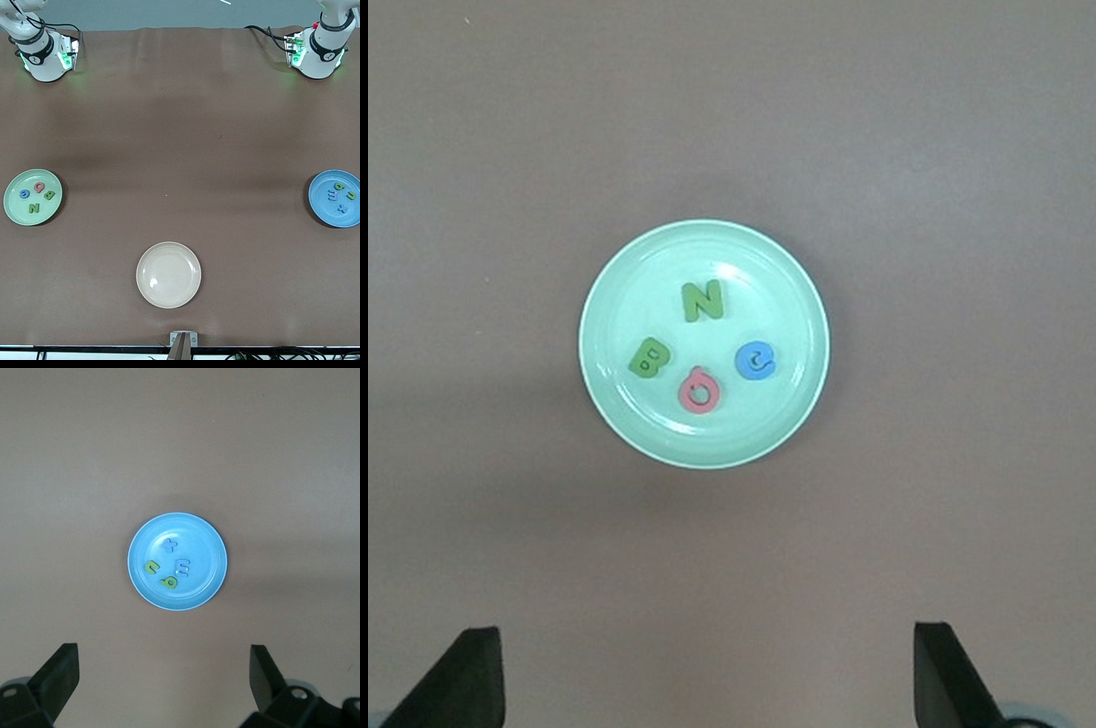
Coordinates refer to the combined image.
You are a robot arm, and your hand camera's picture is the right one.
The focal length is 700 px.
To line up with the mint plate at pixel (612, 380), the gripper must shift left.
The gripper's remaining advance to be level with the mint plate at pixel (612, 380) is 41.0 centimeters.
